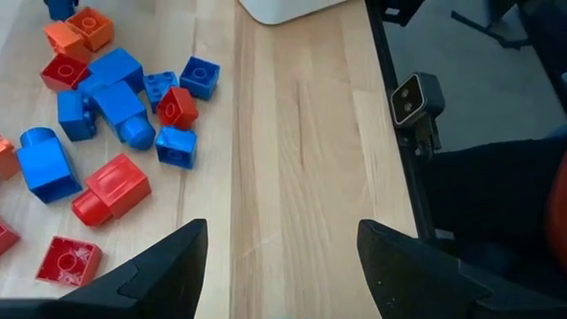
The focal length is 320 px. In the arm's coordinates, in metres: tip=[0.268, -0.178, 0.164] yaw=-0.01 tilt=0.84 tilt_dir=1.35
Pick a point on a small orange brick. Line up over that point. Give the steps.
Small orange brick: pixel (65, 40)
Spot straight below the gripper: (220, 298)
Offset right in the picture: about -0.159 m
Offset up in the picture: about 0.219 m
Picture right, in the arm's axes = (cos(yaw), sin(yaw)) = (cos(-0.01), sin(-0.01)) = (1.000, -0.010)
Picture up, in the arm's axes = (-sin(yaw), cos(yaw)) = (0.010, 1.000)
Move = offset right * picture right + offset up * picture up = -0.159 * (1.000, -0.010) + 0.219 * (0.010, 1.000) = (-0.157, 0.221) m
New position = tip + move = (0.268, -0.178) + (-0.157, 0.221) = (0.111, 0.043) m
Distance to move = sqrt((-0.157)^2 + 0.221^2) = 0.271 m
Lined up before the move (within 0.02 m)? 0.271 >= 0.02, so no
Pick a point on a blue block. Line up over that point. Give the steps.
Blue block: pixel (45, 164)
Spot straight below the gripper: (220, 298)
Offset right in the picture: about -0.141 m
Offset up in the picture: about 0.089 m
Picture right, in the arm's axes = (cos(yaw), sin(yaw)) = (cos(-0.01), sin(-0.01)) = (1.000, -0.010)
Picture up, in the arm's axes = (-sin(yaw), cos(yaw)) = (0.010, 1.000)
Move = offset right * picture right + offset up * picture up = -0.141 * (1.000, -0.010) + 0.089 * (0.010, 1.000) = (-0.140, 0.090) m
New position = tip + move = (0.268, -0.178) + (-0.140, 0.090) = (0.128, -0.088) m
Distance to move = sqrt((-0.140)^2 + 0.090^2) = 0.166 m
Lined up before the move (within 0.02 m)? 0.166 >= 0.02, so no
